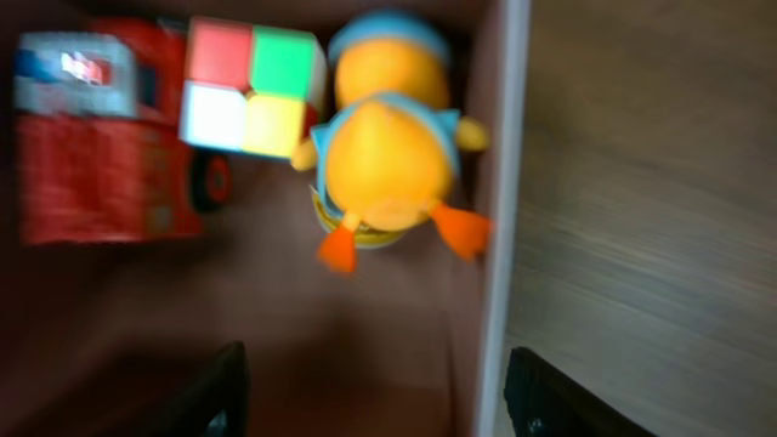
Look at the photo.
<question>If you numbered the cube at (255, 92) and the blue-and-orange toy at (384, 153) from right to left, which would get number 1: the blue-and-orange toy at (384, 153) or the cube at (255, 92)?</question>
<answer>the blue-and-orange toy</answer>
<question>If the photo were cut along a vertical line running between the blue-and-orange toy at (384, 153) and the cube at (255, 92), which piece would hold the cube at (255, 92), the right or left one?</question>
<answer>left</answer>
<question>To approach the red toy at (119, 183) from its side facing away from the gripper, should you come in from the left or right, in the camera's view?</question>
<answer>left</answer>
